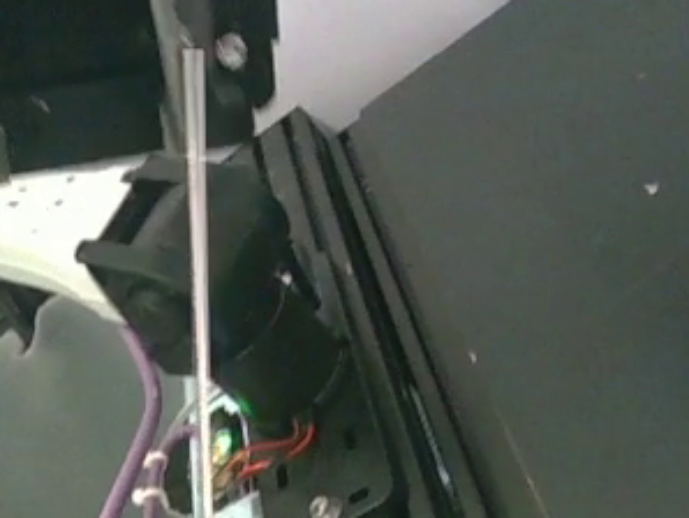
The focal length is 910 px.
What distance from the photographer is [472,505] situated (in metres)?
0.391

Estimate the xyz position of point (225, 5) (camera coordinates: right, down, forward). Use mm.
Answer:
(-27, -57, 205)

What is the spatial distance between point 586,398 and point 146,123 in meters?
0.248

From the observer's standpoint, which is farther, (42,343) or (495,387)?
(42,343)

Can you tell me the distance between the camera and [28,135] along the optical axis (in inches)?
7.98

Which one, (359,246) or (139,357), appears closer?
(359,246)

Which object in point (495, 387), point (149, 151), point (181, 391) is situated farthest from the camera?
point (181, 391)

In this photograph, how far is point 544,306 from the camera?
441 millimetres

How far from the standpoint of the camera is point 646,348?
39.4cm

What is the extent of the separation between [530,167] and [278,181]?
21.3 cm

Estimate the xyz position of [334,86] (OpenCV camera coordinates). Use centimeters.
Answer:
(-1.0, -13.8, 74.0)

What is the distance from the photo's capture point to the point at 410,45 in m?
0.733

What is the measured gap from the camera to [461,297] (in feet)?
1.573

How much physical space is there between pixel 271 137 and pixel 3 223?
32.0 cm

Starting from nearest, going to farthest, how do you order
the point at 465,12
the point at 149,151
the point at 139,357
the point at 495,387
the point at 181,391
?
the point at 149,151, the point at 495,387, the point at 181,391, the point at 139,357, the point at 465,12

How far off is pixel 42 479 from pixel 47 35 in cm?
46.0

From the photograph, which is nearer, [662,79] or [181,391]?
[662,79]

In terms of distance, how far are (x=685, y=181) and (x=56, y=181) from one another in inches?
11.73

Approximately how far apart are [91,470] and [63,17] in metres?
0.424

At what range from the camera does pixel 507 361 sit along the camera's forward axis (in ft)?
1.415

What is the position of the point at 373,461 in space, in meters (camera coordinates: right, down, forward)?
(0.012, 0.092, 0.416)

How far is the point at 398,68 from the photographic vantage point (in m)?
0.741

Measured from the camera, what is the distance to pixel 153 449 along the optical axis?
0.535m
